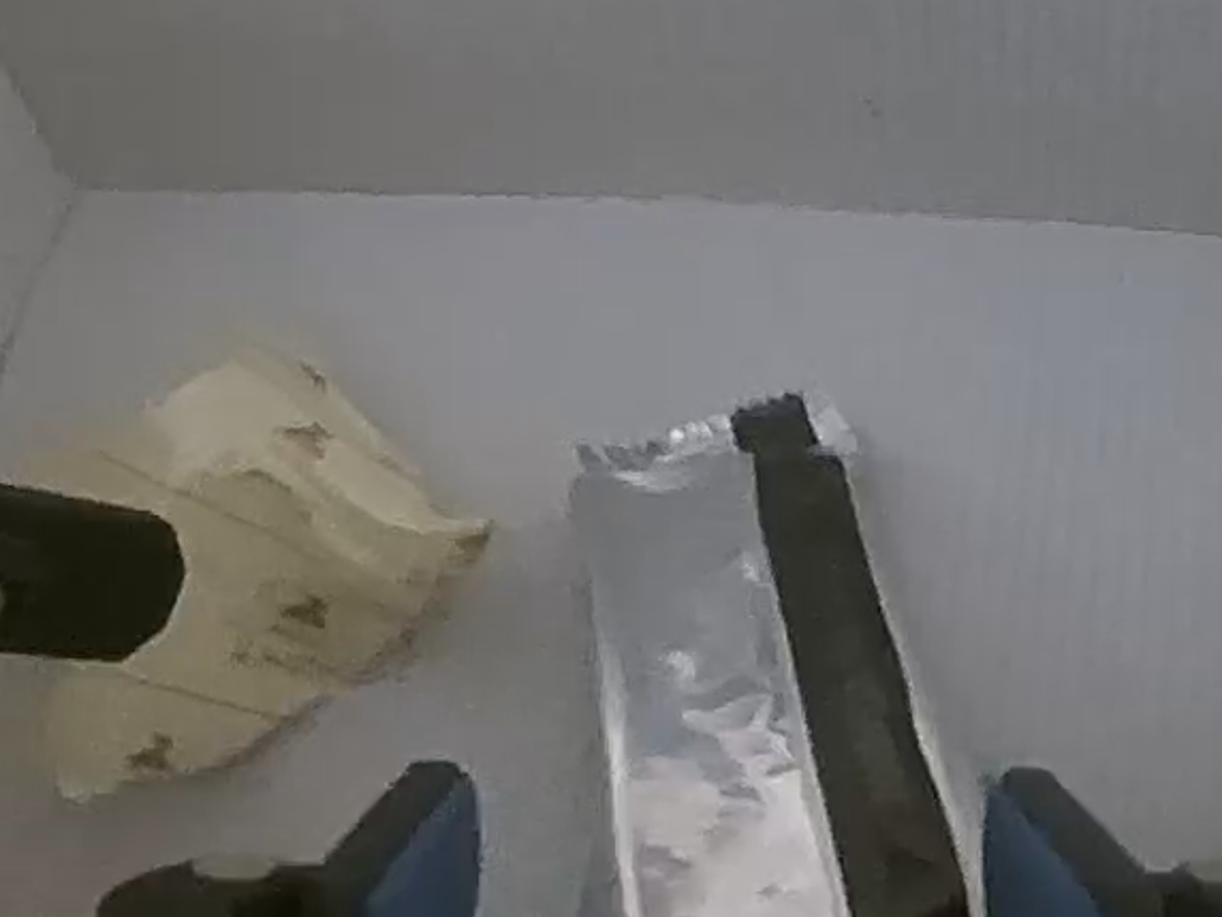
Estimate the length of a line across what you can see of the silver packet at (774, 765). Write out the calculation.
Real span ≈ 4.2 cm
Opposite edges: (613, 797), (940, 734)
Span in the image = √((940 - 613)² + (797 - 734)²) = 333 px
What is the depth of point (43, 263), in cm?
32.3
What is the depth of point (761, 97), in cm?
28.0
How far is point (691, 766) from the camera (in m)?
0.201
